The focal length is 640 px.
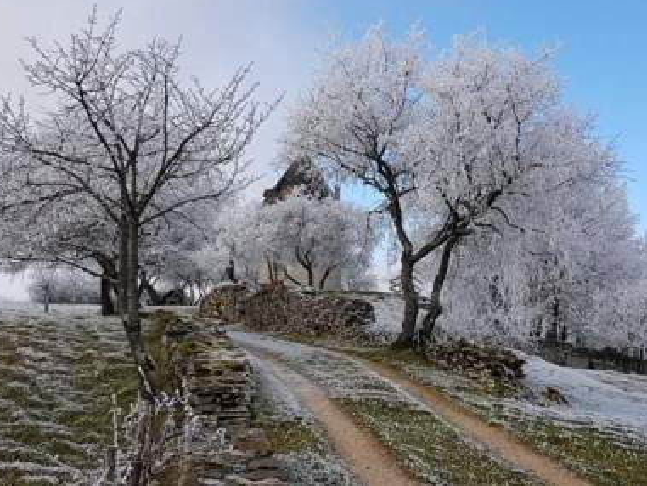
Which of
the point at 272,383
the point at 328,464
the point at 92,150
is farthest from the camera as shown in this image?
the point at 92,150

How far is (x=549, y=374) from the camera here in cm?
1749

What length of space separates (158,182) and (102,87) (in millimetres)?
1772

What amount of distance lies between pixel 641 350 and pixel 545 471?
25204 mm

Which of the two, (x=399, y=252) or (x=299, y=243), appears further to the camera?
(x=299, y=243)

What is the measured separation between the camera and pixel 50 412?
10.4 meters

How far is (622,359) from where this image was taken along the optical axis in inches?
1155

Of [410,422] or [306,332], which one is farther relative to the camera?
[306,332]

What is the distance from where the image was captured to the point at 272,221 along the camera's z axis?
38087 millimetres

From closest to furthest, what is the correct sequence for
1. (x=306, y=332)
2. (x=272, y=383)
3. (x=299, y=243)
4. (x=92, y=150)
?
(x=272, y=383) → (x=92, y=150) → (x=306, y=332) → (x=299, y=243)

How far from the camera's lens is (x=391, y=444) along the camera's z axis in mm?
9154

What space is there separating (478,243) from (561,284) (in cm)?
845

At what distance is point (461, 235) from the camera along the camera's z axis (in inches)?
673

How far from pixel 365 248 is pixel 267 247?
19.2ft

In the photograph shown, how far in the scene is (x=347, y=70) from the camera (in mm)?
19047

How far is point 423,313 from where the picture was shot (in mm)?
22465

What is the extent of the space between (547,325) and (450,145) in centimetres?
1228

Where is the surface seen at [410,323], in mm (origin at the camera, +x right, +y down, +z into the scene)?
(2487, 2311, 18166)

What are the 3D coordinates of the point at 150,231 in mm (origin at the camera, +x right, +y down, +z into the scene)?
(-5540, -317, 21105)

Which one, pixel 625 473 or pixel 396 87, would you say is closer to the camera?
pixel 625 473

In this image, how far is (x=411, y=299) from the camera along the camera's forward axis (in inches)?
719

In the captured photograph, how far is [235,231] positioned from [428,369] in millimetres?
25905

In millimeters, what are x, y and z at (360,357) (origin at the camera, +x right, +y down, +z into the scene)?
(1051, 3201, 17694)
